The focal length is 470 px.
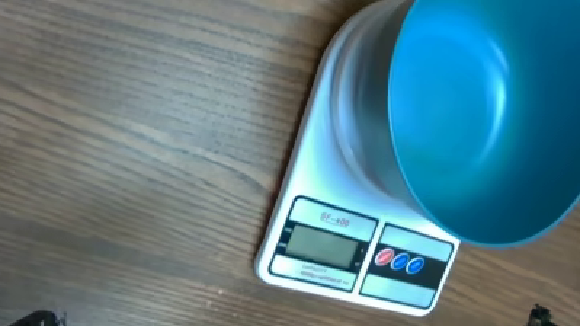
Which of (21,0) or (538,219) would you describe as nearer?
(21,0)

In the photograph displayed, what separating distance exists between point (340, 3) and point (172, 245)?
19.9 centimetres

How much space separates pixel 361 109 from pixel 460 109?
0.305ft

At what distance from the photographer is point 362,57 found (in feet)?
0.930

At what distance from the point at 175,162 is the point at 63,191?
6.5 centimetres

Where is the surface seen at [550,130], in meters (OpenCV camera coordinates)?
(0.177, -0.022, 0.317)

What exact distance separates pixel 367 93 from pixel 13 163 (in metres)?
0.198

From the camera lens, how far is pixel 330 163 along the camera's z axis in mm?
309

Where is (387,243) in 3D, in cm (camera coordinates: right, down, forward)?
(6.9, 5.7, 33.5)

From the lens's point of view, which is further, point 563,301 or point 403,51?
point 563,301

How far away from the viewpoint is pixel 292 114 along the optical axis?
0.323 meters

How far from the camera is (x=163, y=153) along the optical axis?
0.953 ft

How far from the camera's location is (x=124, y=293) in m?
0.286

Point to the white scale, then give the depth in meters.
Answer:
(332, 143), 0.308 meters

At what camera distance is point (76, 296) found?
0.904 ft

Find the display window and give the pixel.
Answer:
(324,248)

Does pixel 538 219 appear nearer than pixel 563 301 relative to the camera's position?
Yes

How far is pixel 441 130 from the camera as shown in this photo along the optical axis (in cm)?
32.4

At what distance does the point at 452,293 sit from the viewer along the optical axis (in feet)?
1.271
